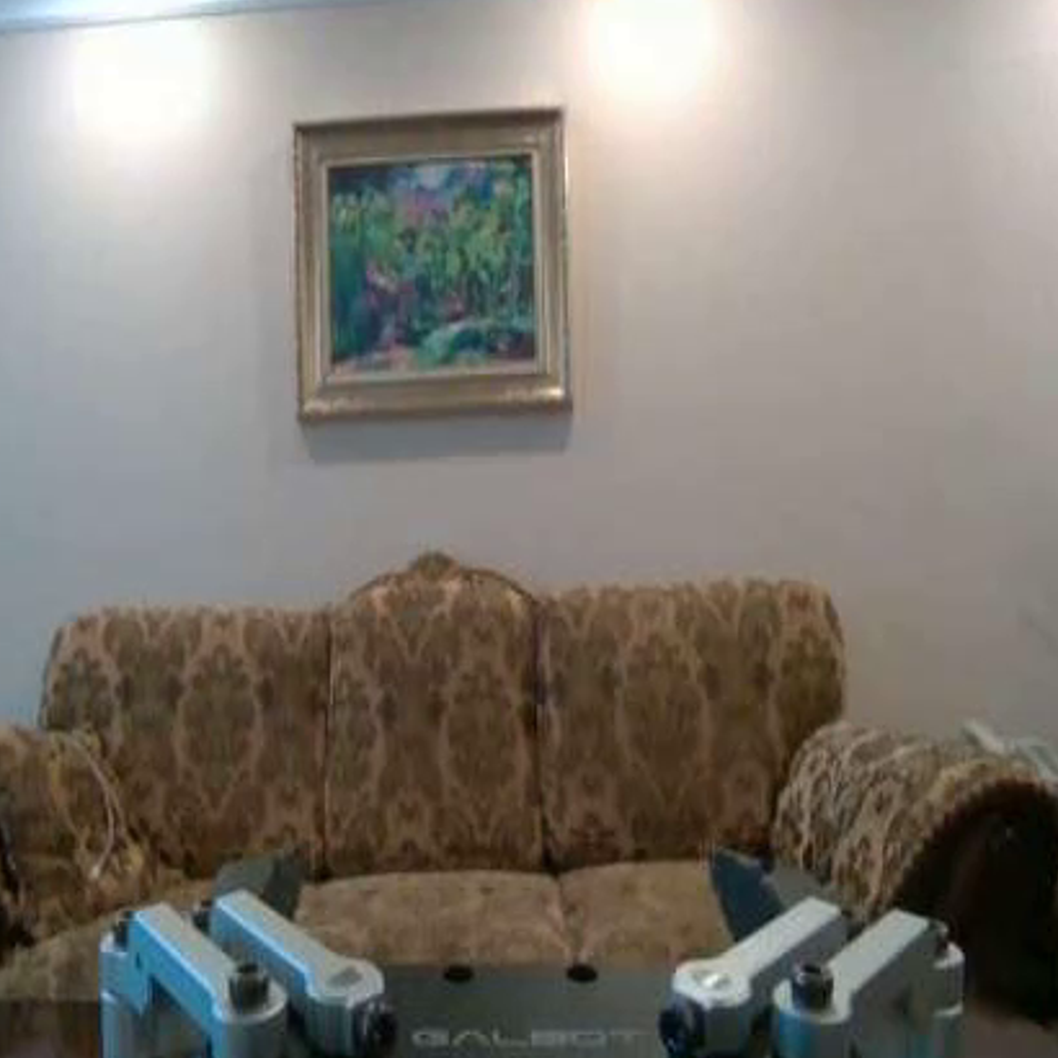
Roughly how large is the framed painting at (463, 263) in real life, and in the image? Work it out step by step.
Real size ≈ 76.0 cm
Edge pixels: (296, 267), (562, 261)
Size in the image = √((562 - 296)² + (267 - 261)²) = 266 px
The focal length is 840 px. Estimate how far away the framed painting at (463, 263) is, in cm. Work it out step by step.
Depth = focal length × real size / size in the image = 840 × 76.0 / 266 = 240.0 cm
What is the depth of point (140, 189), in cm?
246.4
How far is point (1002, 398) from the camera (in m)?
2.320
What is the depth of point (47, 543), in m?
2.437
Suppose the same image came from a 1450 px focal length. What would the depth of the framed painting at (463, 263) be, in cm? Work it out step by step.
Depth = focal length × real size / size in the image = 1450 × 76.0 / 266 = 414.3 cm
